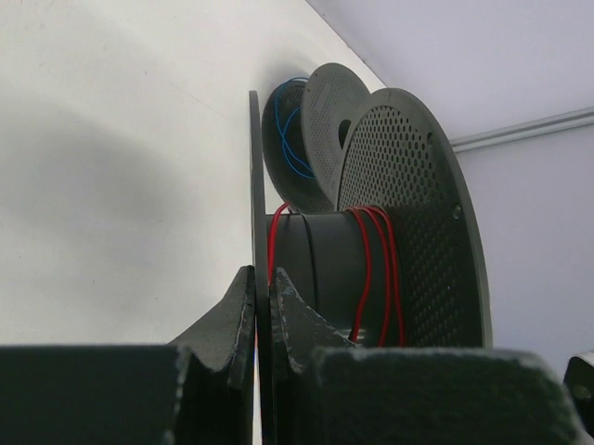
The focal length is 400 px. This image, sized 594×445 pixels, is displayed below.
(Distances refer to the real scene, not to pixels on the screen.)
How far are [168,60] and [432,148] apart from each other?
34.0cm

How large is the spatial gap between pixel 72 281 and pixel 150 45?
242 millimetres

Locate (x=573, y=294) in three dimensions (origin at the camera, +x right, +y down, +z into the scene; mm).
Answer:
(523, 137, 777)

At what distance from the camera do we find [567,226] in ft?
2.69

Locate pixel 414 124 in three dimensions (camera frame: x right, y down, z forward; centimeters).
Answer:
(4.8, -4.0, 16.7)

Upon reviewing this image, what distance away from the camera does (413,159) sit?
0.548 feet

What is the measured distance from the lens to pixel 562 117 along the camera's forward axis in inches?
34.10

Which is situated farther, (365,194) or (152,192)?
(152,192)

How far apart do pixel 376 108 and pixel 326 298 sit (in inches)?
3.84

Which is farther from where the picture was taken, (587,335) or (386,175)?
(587,335)

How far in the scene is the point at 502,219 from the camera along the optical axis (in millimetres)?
900

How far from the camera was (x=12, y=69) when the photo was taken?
0.934 feet

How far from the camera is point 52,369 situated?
2.8 centimetres

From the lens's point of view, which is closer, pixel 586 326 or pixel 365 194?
pixel 365 194

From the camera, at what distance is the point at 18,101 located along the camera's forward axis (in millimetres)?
286

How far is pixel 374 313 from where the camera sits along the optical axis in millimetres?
177

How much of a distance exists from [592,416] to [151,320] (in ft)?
1.07
